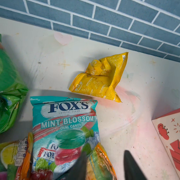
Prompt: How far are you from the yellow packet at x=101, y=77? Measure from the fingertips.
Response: Roughly 173 millimeters

